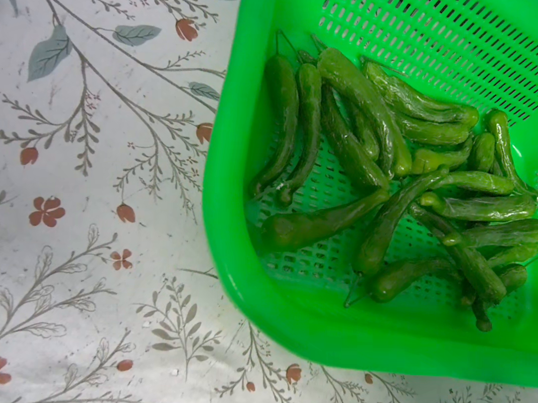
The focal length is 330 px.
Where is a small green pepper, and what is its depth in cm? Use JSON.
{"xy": [288, 231], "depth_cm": 21.6}
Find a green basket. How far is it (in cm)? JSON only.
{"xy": [414, 4], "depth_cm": 25.2}
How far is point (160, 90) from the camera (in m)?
0.22
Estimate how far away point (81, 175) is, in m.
0.19
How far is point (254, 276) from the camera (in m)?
0.13
